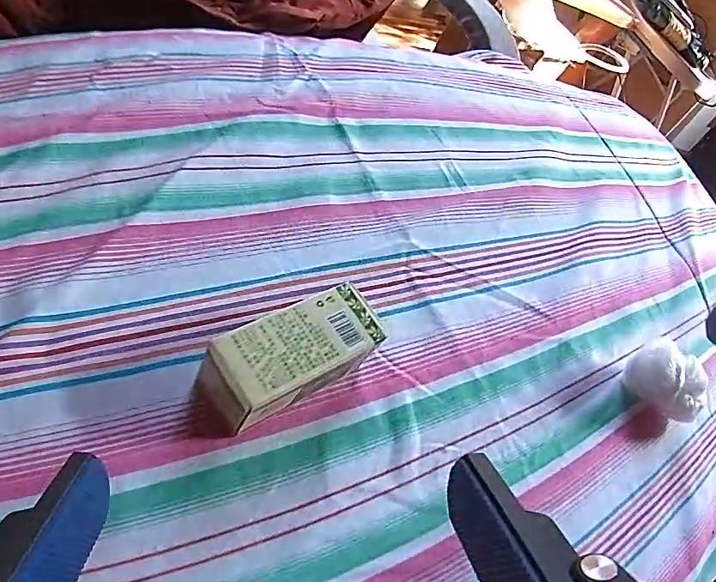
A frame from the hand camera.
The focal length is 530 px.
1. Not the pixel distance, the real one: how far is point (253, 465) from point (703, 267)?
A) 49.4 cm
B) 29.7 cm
A
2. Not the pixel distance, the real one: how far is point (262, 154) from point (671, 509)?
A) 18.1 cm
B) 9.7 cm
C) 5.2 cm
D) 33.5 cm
D
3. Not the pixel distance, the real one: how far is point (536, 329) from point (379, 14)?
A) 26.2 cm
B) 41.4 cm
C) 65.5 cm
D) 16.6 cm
B
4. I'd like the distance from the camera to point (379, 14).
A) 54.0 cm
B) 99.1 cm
A
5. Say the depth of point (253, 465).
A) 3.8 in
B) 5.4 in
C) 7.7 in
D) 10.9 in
C
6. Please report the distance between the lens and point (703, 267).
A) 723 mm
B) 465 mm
B
